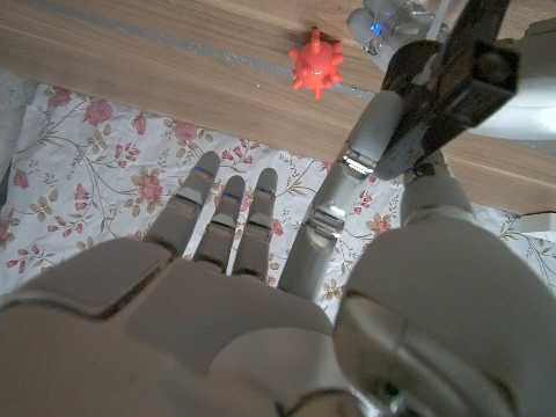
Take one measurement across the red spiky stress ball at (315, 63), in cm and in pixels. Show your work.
True size ≈ 5.3 cm
Edge pixels: (301, 48), (333, 84)
Size in the image = √((333 − 301)² + (84 − 48)²) = 48 px
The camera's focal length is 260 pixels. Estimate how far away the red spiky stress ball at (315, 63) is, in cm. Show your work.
Depth = focal length × true size ÷ size in the image = 260 × 5.3 ÷ 48 = 28.7 cm
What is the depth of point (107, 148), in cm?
60.8
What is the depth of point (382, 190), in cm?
66.2
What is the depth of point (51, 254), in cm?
57.5
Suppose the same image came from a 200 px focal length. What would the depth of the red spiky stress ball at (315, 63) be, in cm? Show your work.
Depth = focal length × true size ÷ size in the image = 200 × 5.3 ÷ 48 = 22.1 cm
